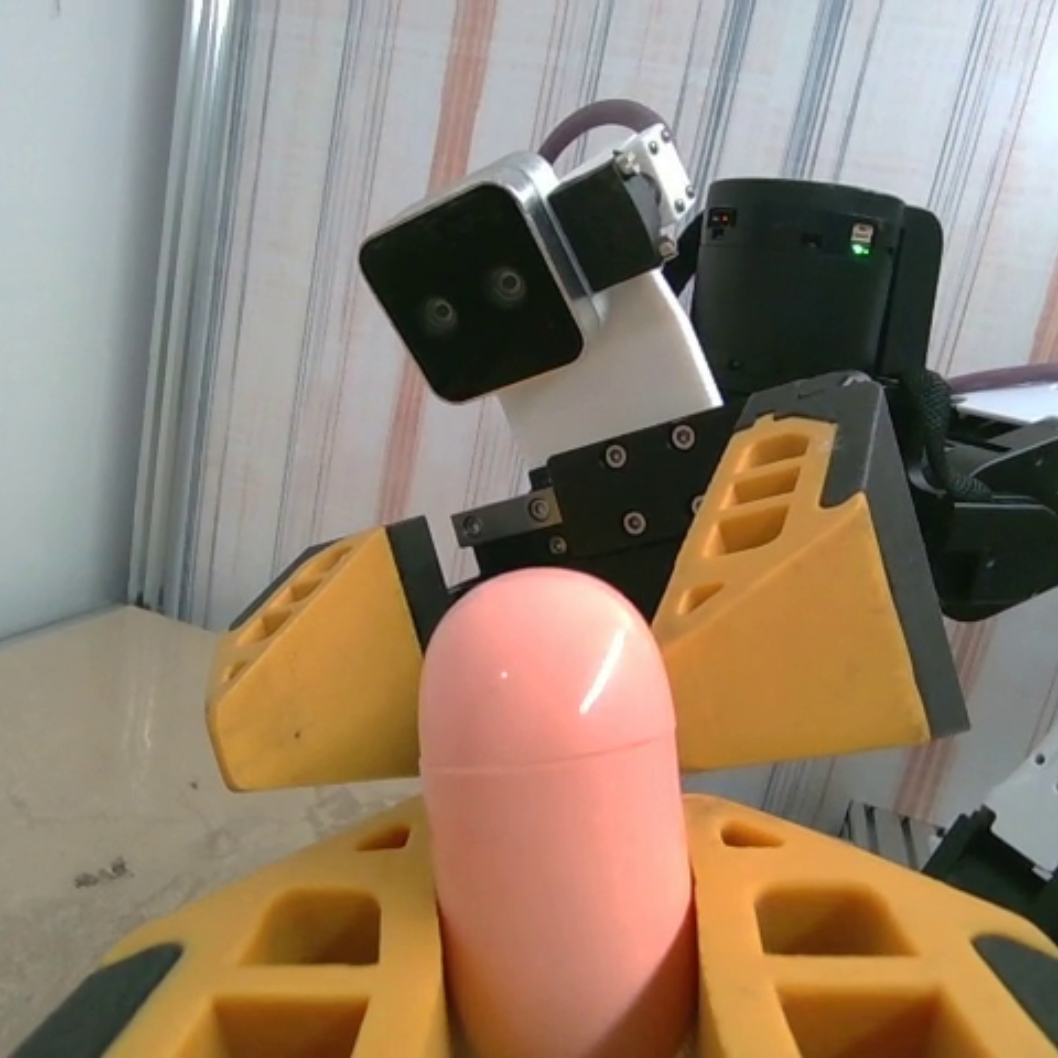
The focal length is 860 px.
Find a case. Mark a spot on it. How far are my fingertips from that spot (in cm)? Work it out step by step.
Where the fingertips would meet: at (569, 837), depth ≈ 9.4 cm
Case: at (554, 748), depth ≈ 6.3 cm
Forward = object depth − fingertip depth = 6.3 − 9.4 = -3.1 cm
Right of the fingertips ≈ -0.1 cm
Down from the fingertips ≈ -1.8 cm
Distance = √(forward² + right² + down²) = √((-3.1)² + (-0.1)² + (-1.8)²) = 3.6 cm
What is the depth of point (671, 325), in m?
0.182
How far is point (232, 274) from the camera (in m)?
0.837
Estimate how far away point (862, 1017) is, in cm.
5.7
